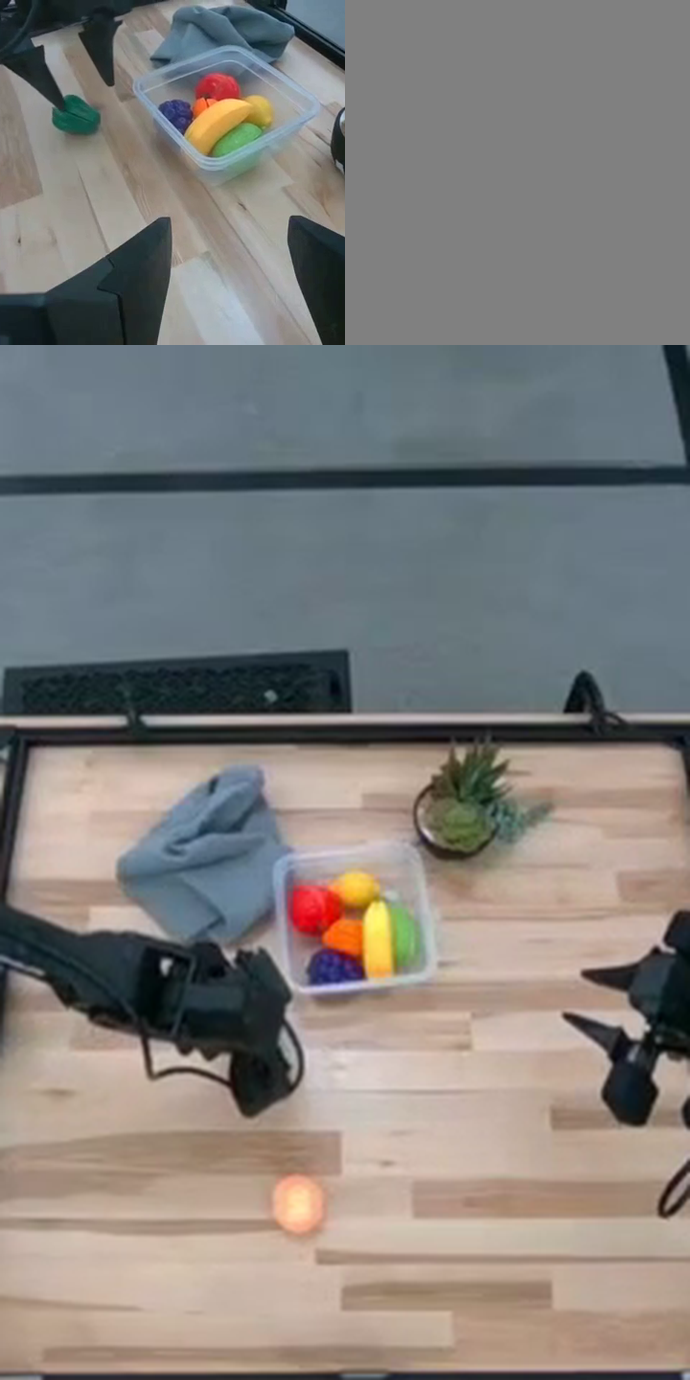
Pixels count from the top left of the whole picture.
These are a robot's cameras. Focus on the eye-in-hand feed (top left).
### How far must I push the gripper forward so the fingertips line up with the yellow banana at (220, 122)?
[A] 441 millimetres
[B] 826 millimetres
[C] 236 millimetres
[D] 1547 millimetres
C

